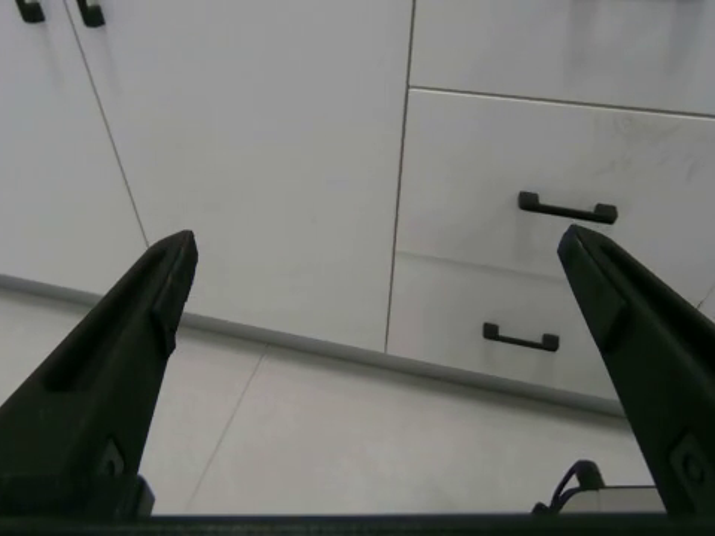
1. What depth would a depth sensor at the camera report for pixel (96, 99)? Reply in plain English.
The camera is separated from pixel (96, 99) by 24 in.
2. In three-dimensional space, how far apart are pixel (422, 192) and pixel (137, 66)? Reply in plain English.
Straight-line distance, pixel (422, 192) to pixel (137, 66): 14 in.
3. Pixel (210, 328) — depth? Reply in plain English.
The z-distance from the camera to pixel (210, 328) is 35 in.
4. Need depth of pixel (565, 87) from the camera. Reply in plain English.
From where the picture was taken, pixel (565, 87) is about 19 in away.
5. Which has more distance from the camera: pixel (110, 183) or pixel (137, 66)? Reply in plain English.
Between pixel (137, 66) and pixel (110, 183), the greater distance from the camera belongs to pixel (110, 183).
